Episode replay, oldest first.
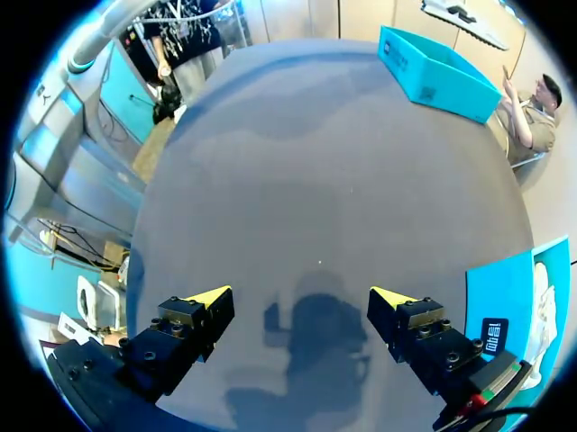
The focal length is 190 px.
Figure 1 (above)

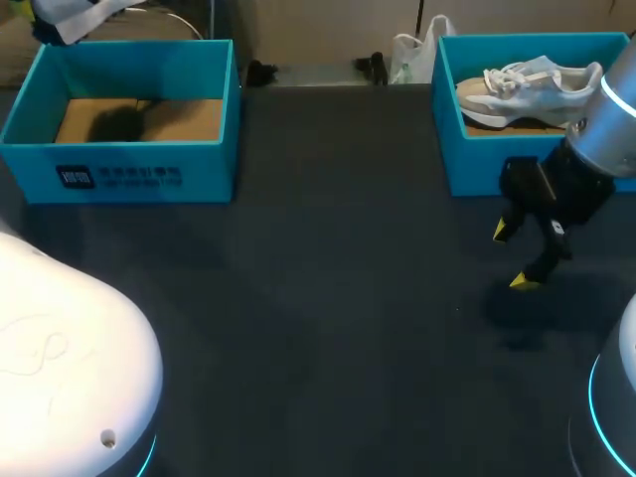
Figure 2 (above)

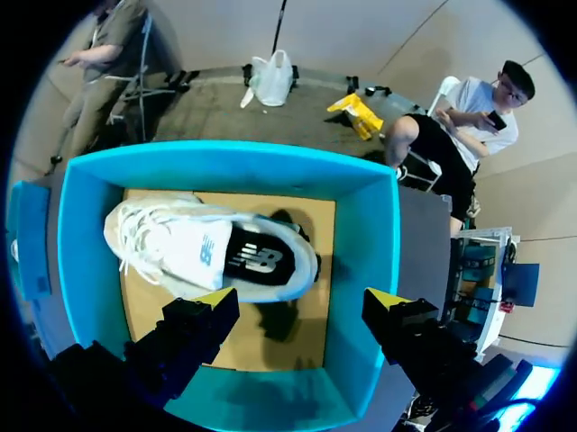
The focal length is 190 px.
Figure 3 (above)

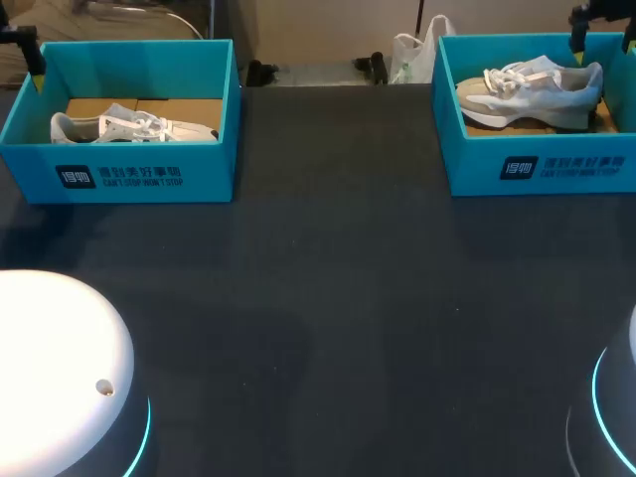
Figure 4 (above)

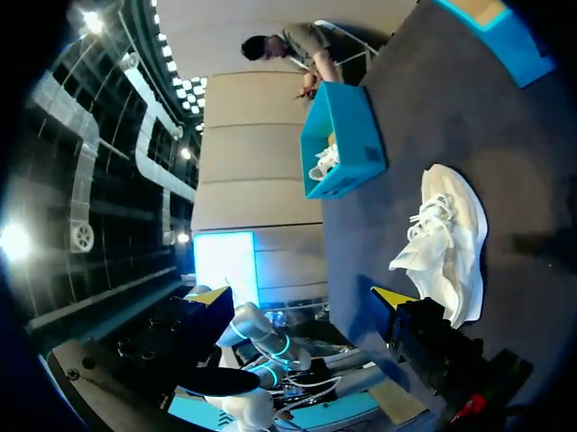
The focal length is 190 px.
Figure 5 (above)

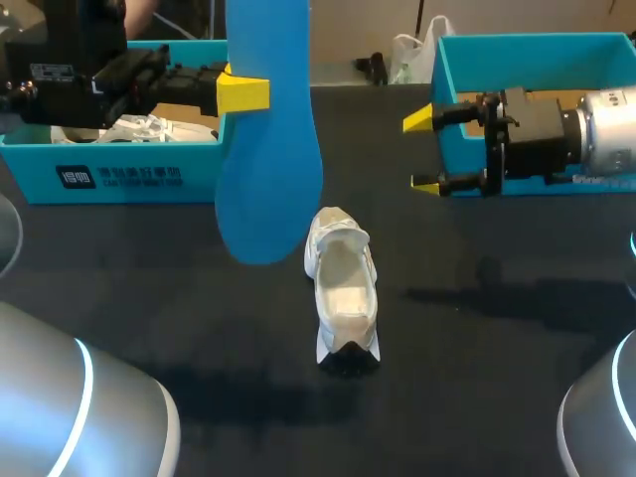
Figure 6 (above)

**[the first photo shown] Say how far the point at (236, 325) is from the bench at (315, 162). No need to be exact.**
The vector from the point at (236, 325) to the bench at (315, 162) has a length of 28 centimetres.

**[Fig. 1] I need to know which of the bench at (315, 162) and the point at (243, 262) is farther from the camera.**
Of the two, the bench at (315, 162) and the point at (243, 262), the farther is the bench at (315, 162).

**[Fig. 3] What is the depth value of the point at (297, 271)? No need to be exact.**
Relative to the camera, the point at (297, 271) sits at a depth of 15 centimetres.

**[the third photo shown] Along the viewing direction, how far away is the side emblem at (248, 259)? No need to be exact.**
The distance between the lens and the side emblem at (248, 259) is 21 centimetres.

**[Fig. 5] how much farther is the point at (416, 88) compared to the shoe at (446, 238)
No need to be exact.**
From the viewpoint, the point at (416, 88) is farther than the shoe at (446, 238) by approximately 9 centimetres.

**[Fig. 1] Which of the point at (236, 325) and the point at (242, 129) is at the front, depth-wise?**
From the camera's viewpoint, the closer of the point at (236, 325) and the point at (242, 129) is the point at (236, 325).

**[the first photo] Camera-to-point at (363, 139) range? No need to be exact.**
The camera depth at the point at (363, 139) is 31 centimetres.

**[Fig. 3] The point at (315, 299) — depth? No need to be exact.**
Looking through the camera, the point at (315, 299) is about 27 centimetres away.

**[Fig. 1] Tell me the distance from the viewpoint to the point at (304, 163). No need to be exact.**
The estimated depth of the point at (304, 163) from the camera is 31 centimetres.

